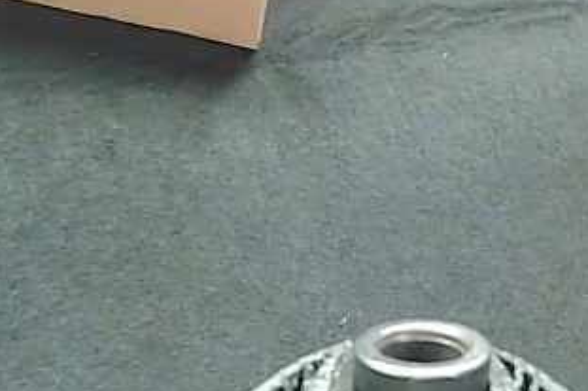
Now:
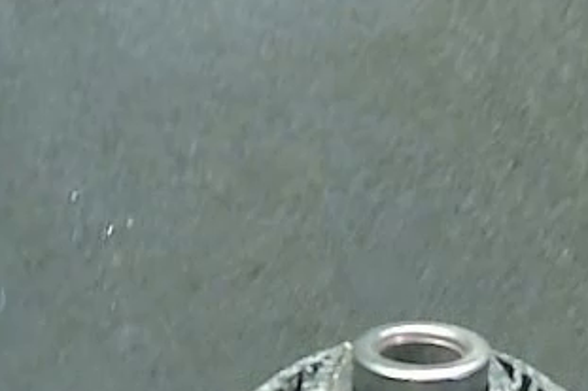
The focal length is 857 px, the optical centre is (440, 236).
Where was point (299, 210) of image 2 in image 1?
[493, 307]
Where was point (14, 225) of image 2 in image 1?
[274, 313]
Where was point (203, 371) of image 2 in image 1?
out of view
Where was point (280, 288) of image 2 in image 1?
hidden
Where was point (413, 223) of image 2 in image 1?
out of view
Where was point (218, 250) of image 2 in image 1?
hidden
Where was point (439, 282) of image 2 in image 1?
out of view
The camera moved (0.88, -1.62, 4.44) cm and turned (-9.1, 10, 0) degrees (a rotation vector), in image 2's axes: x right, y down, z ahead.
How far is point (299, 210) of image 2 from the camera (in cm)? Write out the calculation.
Same point in image 1: (493, 307)
Lens distortion: small
With the camera's turn undone = (493, 307) rotated by (9.1, -10, 0) degrees = (343, 170)
Shift in x = 343 - 299 = 44 px
Pixels from centre = 343 - 440 = -97 px
Depth = (focal length × move right - pixels from centre × move ahead) / shift = (857 × 0.88 - (-97) × 4.44) / 44 = (754.16 - (-430.68)) / 44 = 1184.84 / 44 = 26.9 cm
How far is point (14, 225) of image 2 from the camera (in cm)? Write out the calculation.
Same point in image 1: (274, 313)
Lens distortion: small
With the camera's turn undone = (274, 313) rotated by (9.1, -10, 0) degrees = (112, 177)
Shift in x = 112 - 14 = 98 px
Pixels from centre = 112 - 440 = -328 px
Depth = (focal length × move right - pixels from centre × move ahead) / shift = (857 × 0.88 - (-328) × 4.44) / 98 = (754.16 - (-1456.32)) / 98 = 2210.48 / 98 = 22.6 cm
